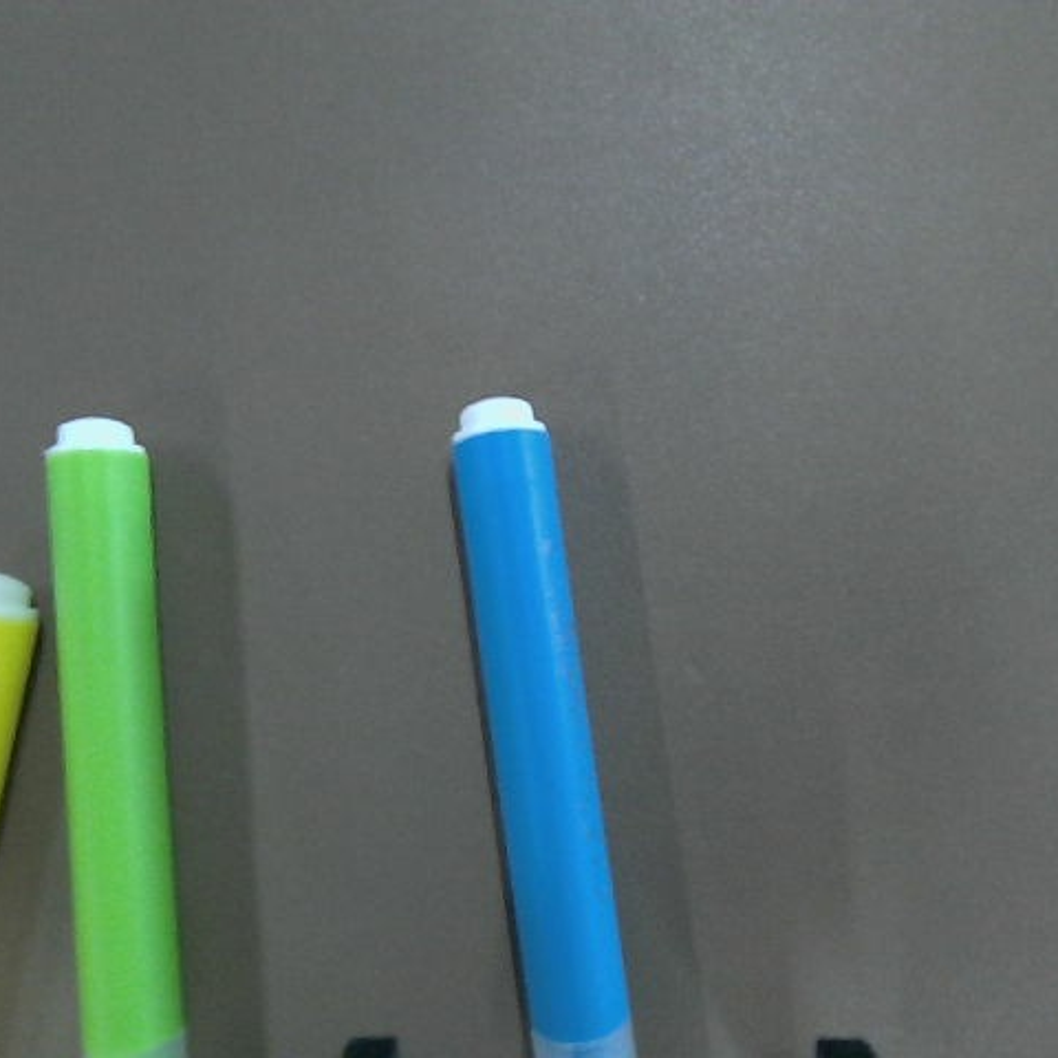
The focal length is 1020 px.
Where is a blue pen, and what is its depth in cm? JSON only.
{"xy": [503, 463], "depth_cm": 15.8}
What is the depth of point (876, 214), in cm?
17.4
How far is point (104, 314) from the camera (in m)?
0.176
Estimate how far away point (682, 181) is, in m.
0.176
